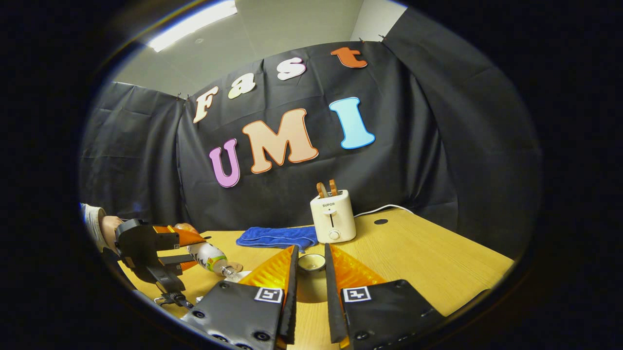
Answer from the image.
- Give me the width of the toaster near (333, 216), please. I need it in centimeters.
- roughly 12.3 cm
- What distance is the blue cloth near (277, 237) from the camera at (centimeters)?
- That's 52.2 cm.
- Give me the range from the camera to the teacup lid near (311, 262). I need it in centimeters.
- About 12.1 cm.
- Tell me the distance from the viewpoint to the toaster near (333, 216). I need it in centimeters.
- 45.0 cm, roughly.
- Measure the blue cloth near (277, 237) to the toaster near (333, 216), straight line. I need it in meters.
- About 0.233 m, straight-line.
